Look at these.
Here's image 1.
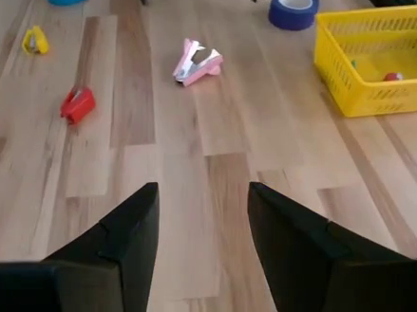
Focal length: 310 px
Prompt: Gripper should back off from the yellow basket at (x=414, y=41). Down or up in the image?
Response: down

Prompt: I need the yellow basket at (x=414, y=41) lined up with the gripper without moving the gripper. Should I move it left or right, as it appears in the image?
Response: left

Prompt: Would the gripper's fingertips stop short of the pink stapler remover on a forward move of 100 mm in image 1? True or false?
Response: True.

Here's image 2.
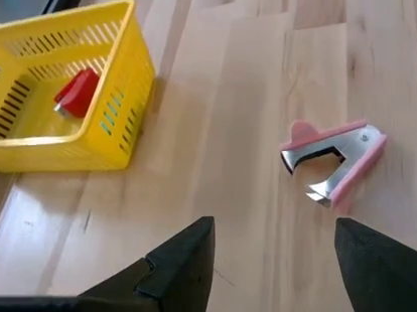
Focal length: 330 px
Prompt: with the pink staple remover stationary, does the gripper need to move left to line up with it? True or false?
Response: False.

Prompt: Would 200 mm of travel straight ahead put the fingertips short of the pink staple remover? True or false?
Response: False.

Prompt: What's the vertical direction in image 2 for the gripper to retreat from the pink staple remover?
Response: down

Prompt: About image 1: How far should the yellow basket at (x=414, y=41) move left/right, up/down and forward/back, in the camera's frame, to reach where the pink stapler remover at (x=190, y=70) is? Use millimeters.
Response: left by 259; down by 38; back by 12

